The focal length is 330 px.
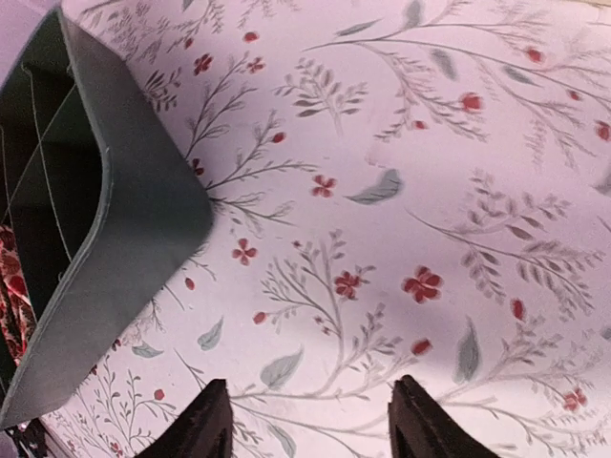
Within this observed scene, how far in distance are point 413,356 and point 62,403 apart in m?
0.301

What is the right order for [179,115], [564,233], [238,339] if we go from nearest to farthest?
1. [564,233]
2. [238,339]
3. [179,115]

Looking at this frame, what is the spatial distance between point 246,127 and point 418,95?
0.318ft

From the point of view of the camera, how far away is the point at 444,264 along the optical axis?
0.139 meters

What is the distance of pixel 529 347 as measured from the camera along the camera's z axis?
0.395ft

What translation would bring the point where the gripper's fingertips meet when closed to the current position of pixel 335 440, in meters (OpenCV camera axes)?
(0.013, 0.059, 0.051)

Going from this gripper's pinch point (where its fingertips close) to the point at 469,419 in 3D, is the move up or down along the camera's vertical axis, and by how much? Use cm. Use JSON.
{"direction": "down", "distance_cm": 4.1}

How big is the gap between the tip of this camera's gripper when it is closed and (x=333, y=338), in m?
0.059

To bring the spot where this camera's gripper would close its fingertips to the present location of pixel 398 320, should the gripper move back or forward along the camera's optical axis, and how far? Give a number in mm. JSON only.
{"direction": "forward", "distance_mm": 49}

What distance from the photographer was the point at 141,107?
18.3 cm

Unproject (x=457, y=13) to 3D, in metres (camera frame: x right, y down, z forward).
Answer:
(0.087, -0.123, 0.146)

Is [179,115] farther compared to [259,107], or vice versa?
[179,115]

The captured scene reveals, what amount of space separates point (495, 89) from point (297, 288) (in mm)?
145

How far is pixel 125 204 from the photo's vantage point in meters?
0.109

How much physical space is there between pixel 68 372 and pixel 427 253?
241 mm

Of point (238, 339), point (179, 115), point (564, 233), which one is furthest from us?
point (179, 115)

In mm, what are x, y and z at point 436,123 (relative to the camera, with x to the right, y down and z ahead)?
(64, -51, 146)

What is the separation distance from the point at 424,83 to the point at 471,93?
0.082 ft

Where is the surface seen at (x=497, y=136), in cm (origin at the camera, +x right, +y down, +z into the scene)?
(9.2, -4.4, 13.5)

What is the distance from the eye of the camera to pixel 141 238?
0.126 m

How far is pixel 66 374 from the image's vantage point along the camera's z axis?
16.9cm

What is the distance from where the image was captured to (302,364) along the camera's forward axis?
15.5cm

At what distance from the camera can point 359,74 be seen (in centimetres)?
16.2

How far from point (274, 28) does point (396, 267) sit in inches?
6.49

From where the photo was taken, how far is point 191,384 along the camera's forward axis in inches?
6.89

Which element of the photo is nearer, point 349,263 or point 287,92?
point 349,263

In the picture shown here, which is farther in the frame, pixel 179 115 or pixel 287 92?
pixel 179 115
